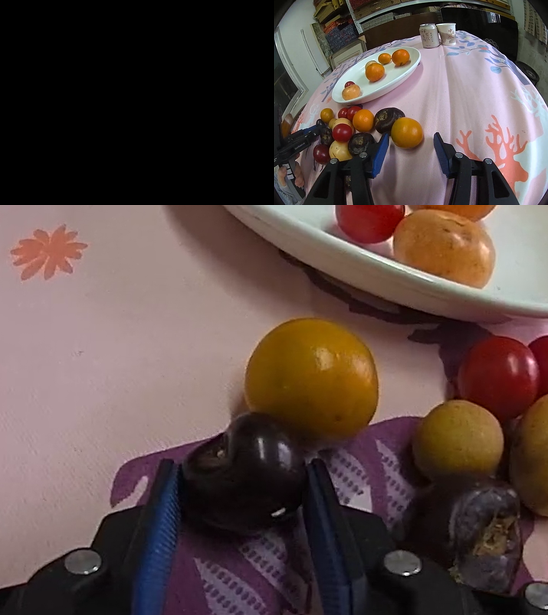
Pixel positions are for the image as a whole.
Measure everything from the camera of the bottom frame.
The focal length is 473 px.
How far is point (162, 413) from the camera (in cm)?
14.2
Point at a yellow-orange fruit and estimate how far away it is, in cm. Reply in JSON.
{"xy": [313, 376], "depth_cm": 12.0}
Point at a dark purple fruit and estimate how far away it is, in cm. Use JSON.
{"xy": [243, 479], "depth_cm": 10.7}
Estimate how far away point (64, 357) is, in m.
0.15
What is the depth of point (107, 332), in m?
0.16
